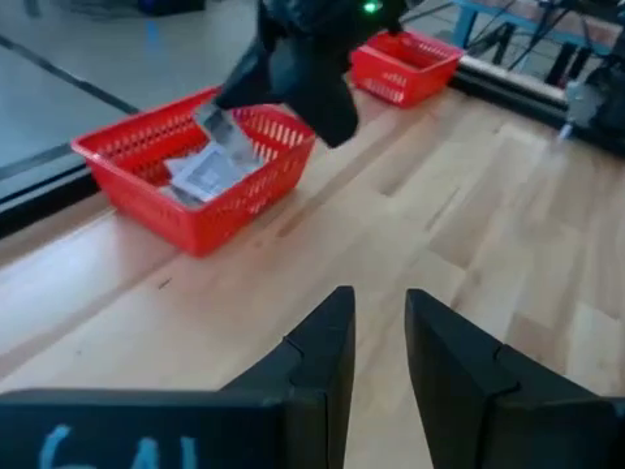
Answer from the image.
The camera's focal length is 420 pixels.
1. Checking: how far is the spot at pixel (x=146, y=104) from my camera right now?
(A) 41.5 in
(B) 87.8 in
B
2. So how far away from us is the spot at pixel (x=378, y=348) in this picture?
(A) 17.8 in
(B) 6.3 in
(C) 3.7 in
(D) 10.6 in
D
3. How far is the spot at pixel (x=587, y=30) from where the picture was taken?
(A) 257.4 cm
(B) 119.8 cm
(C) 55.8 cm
B
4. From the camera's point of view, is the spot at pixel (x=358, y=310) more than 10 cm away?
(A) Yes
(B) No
A
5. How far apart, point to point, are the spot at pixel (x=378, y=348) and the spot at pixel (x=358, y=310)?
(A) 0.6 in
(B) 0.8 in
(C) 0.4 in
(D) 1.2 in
D
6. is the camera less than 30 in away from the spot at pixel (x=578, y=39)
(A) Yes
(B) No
B
